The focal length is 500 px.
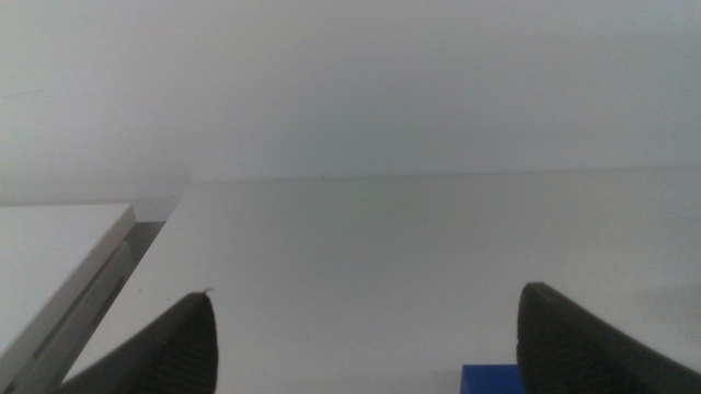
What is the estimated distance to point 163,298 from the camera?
43.0 centimetres

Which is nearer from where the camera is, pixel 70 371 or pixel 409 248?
pixel 70 371

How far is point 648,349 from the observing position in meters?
0.085

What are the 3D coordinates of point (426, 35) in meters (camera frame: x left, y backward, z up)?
(-0.087, -0.561, 0.182)

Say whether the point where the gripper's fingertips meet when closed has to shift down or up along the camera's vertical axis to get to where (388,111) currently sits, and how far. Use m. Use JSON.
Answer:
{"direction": "up", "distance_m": 0.135}

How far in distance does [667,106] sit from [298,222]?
0.464m

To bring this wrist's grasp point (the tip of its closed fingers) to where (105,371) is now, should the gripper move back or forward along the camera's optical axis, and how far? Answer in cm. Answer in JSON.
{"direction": "back", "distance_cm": 3.6}

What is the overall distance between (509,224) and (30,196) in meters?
0.600

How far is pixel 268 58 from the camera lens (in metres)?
0.572

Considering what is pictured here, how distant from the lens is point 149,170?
635 mm

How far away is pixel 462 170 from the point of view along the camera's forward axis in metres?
0.637

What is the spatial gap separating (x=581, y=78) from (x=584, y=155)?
0.334 ft

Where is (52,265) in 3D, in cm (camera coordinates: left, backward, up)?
(28.5, -47.8, -6.6)

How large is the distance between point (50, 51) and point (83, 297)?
0.946 feet

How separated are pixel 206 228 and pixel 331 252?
147 mm

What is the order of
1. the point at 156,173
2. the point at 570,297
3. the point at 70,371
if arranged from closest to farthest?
the point at 70,371
the point at 570,297
the point at 156,173

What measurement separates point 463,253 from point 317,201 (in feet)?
0.622

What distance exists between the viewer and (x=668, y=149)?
627 mm

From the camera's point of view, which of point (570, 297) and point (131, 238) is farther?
point (131, 238)

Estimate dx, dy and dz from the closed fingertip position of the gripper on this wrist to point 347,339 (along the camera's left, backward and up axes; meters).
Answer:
(0.006, -0.257, -0.077)

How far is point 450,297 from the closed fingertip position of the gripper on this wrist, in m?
0.314

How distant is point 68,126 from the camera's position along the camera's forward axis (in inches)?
23.91

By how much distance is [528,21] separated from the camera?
1.821 feet

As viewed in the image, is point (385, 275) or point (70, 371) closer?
point (70, 371)

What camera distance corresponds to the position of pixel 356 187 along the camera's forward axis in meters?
0.614

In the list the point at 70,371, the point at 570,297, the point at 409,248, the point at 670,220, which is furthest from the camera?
the point at 670,220

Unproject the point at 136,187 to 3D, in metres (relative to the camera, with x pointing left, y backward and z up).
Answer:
(0.277, -0.646, 0.012)
